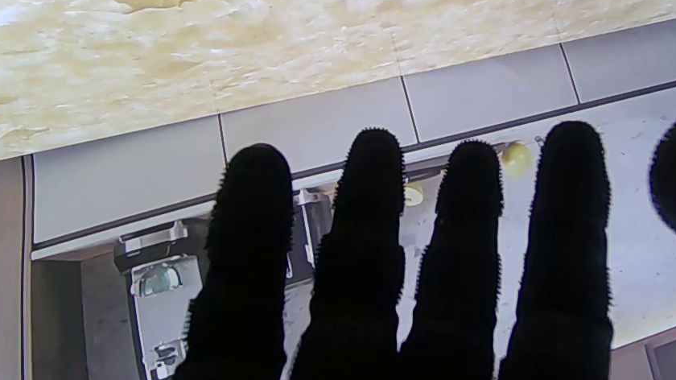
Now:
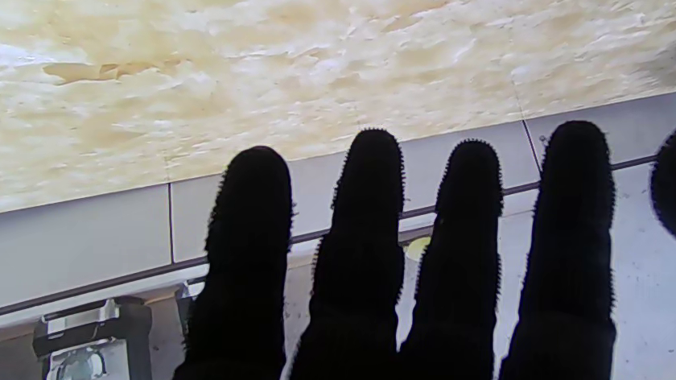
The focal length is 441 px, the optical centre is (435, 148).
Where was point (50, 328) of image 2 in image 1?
[127, 247]
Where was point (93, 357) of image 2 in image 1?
[169, 271]
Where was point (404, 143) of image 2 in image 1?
[441, 70]
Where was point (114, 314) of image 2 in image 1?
[183, 234]
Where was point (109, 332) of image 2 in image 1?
[181, 250]
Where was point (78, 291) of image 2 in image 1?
[148, 214]
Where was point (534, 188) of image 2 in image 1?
[570, 112]
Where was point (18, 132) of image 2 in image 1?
[87, 63]
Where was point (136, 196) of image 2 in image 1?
[190, 127]
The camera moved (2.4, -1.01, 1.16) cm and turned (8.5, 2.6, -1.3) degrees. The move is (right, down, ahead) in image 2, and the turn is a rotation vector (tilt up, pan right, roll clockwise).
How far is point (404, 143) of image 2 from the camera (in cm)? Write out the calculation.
Match in image 1: (441, 70)
Lens distortion: small
Corrected for the turn = (441, 70) rotated by (-8.5, -2.6, 1.3) degrees = (422, 136)
Disparity in x = 422 - 404 = 18 px
Pixels from centre = 422 - 435 = -13 px
Depth = (focal length * move right - pixels from centre * move ahead) / disparity = (441 * 2.4 - (-13) * 1.16) / 18 = (1058.4 - (-15.08)) / 18 = 1073.48 / 18 = 59.6 cm
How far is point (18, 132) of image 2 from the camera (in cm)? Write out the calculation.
Match in image 1: (87, 63)
Lens distortion: too large to triangulate
Estimated depth ~ 31.3 cm
